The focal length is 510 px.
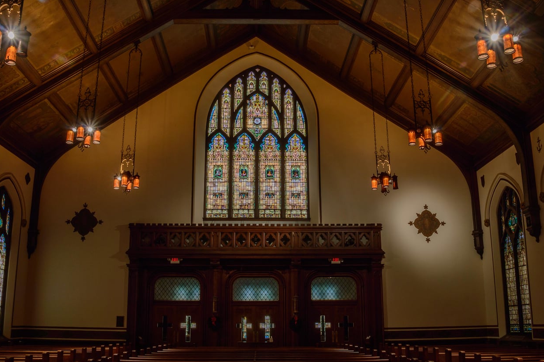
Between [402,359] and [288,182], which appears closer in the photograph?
[402,359]

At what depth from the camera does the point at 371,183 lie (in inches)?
603

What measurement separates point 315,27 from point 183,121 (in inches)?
200

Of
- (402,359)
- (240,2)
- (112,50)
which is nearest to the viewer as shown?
(402,359)

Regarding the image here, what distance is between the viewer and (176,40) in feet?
50.5

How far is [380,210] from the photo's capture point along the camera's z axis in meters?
16.1

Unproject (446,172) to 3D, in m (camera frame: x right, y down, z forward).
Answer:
(5.51, -0.26, 16.49)

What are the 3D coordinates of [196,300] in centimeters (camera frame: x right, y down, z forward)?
(-226, 356, 1518)

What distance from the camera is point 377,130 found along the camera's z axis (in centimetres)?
1680

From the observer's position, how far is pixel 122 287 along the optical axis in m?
15.0

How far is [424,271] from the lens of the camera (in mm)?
15635

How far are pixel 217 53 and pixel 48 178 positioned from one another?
6.81m

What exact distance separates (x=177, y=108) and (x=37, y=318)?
7.73 m

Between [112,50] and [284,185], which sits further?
[284,185]

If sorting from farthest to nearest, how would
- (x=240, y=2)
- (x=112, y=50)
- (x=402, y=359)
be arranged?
1. (x=240, y=2)
2. (x=112, y=50)
3. (x=402, y=359)

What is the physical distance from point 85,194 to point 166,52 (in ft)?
16.5

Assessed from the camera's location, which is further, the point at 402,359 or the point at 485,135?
the point at 485,135

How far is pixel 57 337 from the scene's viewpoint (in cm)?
1471

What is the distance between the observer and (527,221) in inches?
508

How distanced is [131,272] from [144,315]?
132 cm

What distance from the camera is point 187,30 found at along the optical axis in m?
15.3

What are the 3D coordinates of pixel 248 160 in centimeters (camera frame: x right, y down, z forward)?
(-76, -68, 1693)

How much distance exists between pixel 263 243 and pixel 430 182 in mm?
5633
